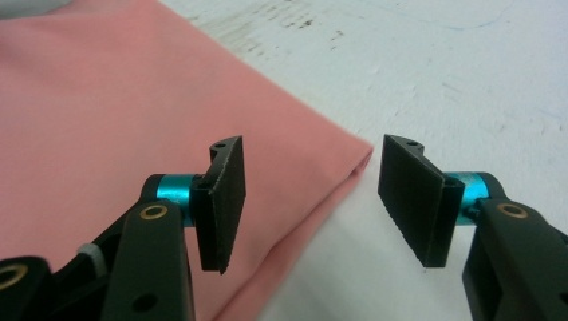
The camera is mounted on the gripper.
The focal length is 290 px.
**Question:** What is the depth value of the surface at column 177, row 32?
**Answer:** Estimated at 9.6 inches.

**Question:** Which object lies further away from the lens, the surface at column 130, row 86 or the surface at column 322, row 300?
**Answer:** The surface at column 130, row 86 is further.

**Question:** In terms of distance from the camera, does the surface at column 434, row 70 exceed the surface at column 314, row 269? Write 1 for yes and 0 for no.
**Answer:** 1

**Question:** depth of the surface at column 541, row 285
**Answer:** Estimated at 1.9 inches.

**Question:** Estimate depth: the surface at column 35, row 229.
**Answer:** The camera is 5.4 inches from the surface at column 35, row 229.

